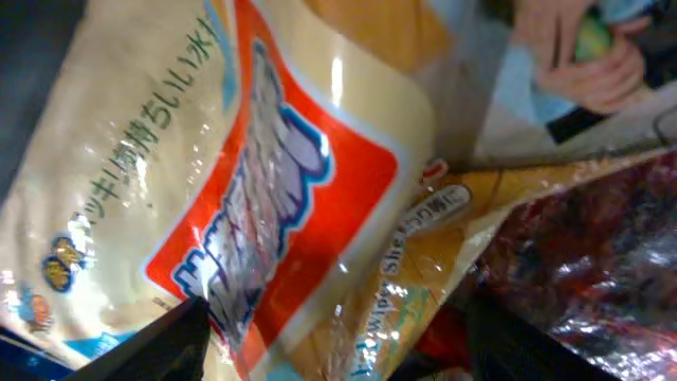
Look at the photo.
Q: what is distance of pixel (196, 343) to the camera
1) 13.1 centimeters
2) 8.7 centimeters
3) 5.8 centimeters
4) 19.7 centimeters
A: 2
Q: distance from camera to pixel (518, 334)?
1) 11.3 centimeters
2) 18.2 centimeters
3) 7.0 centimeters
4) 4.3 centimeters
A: 3
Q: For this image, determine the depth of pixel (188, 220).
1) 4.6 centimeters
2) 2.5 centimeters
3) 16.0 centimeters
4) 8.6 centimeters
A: 4
